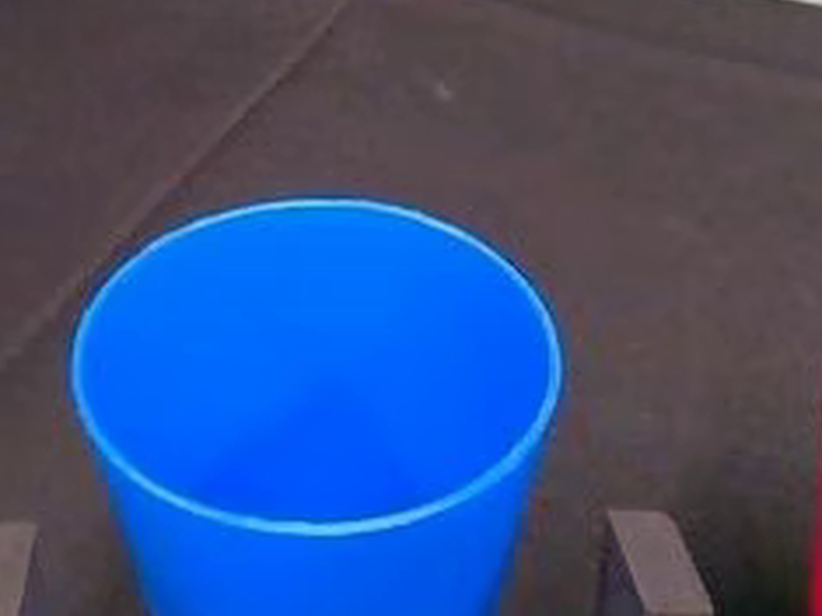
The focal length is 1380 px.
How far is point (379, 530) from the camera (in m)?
0.16
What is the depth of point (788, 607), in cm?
24.1
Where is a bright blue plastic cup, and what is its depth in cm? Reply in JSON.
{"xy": [316, 383], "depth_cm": 22.4}
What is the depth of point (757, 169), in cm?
34.6
